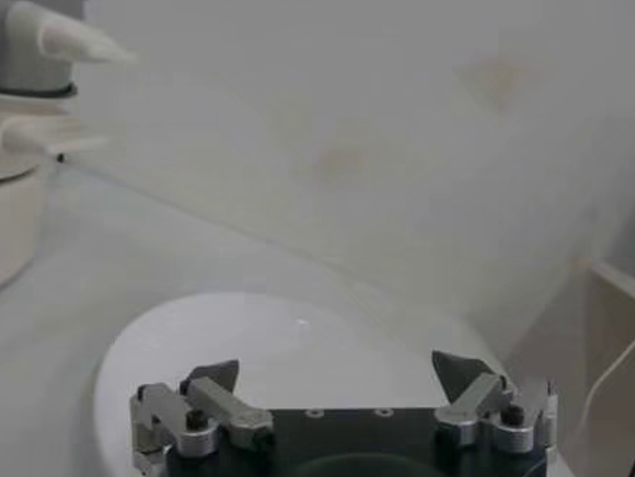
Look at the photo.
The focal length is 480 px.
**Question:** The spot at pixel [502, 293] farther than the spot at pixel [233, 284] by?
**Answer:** 21.1 centimetres

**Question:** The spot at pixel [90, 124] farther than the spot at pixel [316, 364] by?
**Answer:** 23.8 centimetres

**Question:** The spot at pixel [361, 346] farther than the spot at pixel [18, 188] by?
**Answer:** 13.7 centimetres

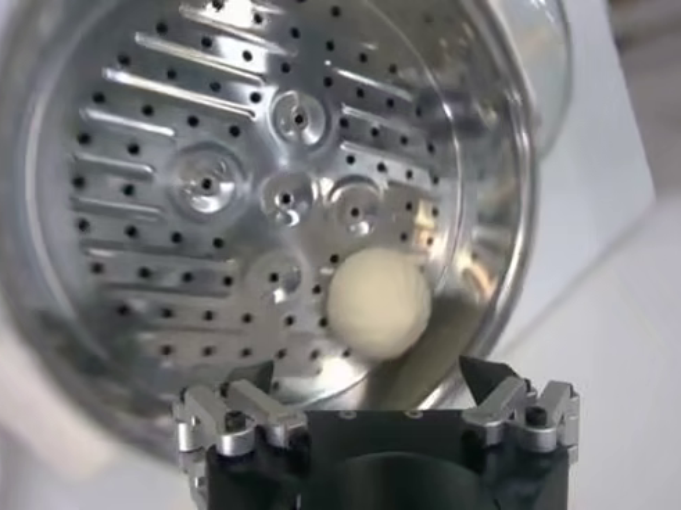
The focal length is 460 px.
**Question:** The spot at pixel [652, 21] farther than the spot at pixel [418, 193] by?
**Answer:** 81.6 centimetres

